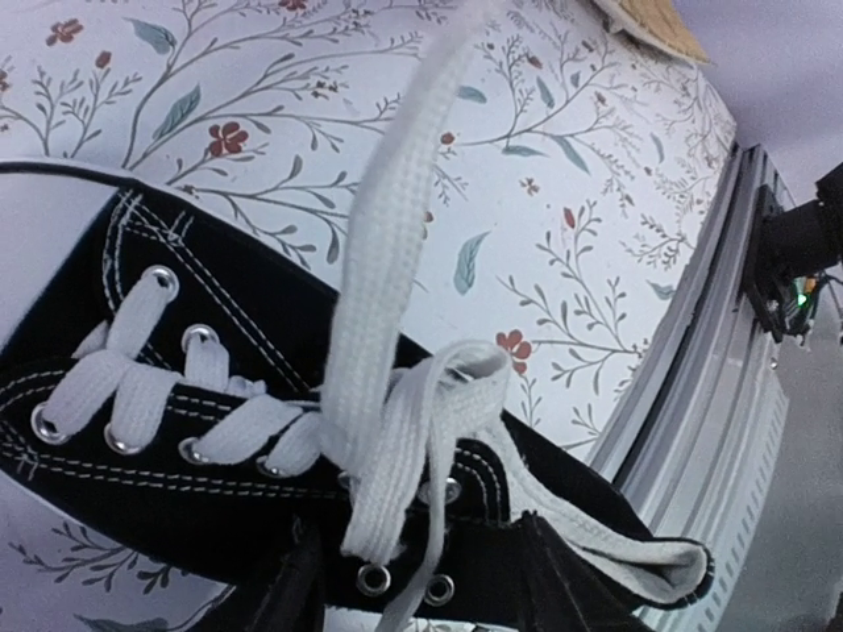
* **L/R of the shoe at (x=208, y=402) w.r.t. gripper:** left
